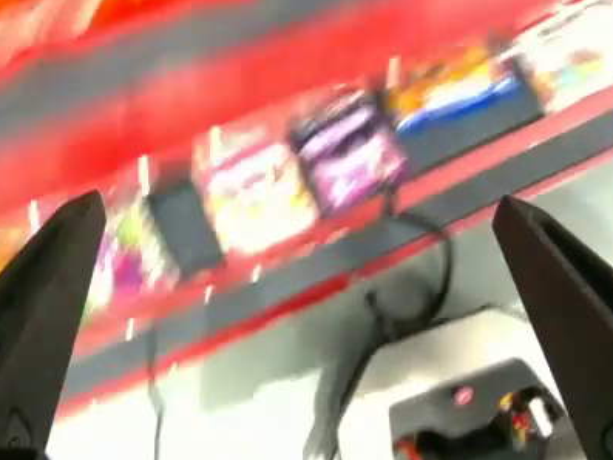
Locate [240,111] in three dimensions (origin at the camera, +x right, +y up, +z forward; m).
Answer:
(-0.029, 0.050, 0.217)

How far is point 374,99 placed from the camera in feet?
2.078

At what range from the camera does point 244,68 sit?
0.212m

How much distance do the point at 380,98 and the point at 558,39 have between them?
0.238m

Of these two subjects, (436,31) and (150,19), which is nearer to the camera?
(150,19)

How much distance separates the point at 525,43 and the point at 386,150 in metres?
0.233

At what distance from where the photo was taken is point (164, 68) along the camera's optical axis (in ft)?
0.670

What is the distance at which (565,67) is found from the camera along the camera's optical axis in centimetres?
67.1

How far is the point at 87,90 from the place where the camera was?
0.196m

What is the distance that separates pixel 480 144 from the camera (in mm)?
652

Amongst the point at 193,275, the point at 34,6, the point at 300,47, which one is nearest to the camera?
the point at 34,6

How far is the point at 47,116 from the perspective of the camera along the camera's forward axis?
0.194 meters

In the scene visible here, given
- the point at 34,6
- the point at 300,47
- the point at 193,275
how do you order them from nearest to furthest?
the point at 34,6 → the point at 300,47 → the point at 193,275

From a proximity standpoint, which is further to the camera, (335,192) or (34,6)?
(335,192)

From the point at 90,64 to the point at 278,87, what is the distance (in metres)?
0.077

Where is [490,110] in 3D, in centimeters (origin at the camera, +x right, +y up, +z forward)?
(22.8, 14.9, 65.8)

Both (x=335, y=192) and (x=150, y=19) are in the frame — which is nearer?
(x=150, y=19)

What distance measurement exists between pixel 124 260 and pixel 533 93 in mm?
542

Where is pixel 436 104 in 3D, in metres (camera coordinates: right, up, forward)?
(0.155, 0.151, 0.631)

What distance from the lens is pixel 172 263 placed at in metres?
0.572

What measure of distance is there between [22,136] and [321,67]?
0.415 feet

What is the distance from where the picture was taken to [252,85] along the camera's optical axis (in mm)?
215

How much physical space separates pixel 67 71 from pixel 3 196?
5.7 cm
